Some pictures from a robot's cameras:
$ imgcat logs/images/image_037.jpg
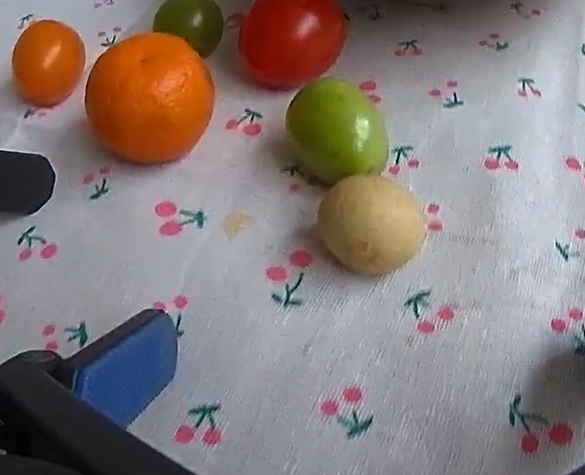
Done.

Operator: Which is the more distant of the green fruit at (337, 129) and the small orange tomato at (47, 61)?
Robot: The small orange tomato
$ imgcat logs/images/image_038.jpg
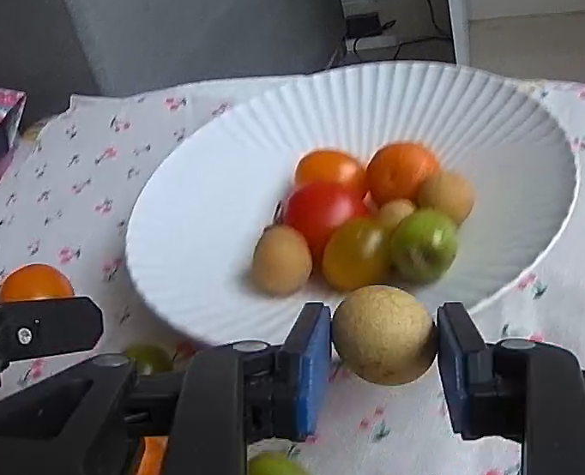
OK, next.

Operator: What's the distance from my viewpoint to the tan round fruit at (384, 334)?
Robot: 13.4 cm
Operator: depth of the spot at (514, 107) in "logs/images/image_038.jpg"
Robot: 30.0 cm
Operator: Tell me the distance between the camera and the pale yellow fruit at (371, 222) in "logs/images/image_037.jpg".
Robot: 15.3 cm
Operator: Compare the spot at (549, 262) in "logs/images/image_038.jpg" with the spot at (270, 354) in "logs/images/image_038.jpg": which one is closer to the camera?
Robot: The spot at (270, 354) in "logs/images/image_038.jpg"
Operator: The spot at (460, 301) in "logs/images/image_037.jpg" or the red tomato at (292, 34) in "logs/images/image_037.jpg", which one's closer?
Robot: The spot at (460, 301) in "logs/images/image_037.jpg"
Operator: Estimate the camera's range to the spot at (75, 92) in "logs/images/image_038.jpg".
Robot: 51.6 cm
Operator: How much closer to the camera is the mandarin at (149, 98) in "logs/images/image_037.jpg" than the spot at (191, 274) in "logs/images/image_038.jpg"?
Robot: 10.1 cm
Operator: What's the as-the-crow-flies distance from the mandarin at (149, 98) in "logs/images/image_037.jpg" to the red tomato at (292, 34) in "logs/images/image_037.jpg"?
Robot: 5.5 cm
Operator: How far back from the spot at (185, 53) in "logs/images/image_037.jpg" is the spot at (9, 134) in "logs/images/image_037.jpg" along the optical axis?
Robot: 3.5 cm
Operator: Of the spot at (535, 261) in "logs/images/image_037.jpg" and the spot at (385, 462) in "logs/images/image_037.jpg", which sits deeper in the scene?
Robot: The spot at (535, 261) in "logs/images/image_037.jpg"
